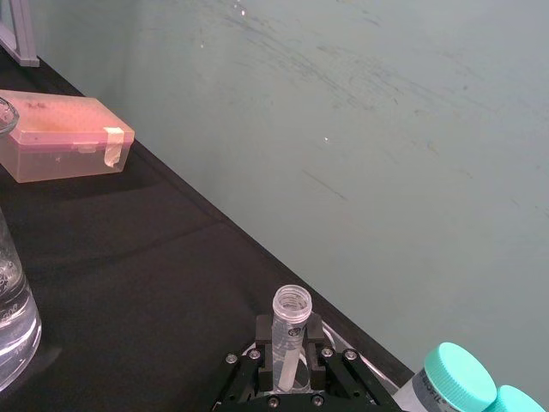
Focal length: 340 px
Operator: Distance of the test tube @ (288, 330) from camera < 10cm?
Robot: No
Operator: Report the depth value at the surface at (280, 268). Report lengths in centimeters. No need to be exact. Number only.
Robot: 38
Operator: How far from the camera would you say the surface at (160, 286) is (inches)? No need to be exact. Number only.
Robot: 11
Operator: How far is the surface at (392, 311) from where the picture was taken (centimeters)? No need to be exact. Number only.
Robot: 72
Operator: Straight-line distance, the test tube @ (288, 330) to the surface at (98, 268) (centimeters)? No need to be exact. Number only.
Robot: 20
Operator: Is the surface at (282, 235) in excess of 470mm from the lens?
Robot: Yes
